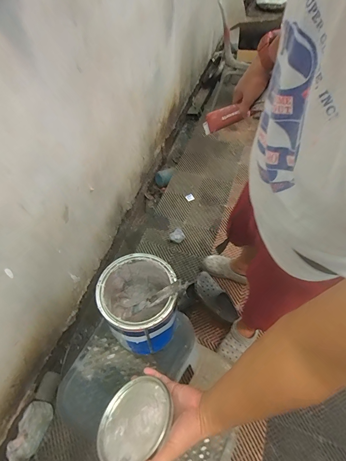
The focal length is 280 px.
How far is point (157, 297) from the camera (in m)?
0.606
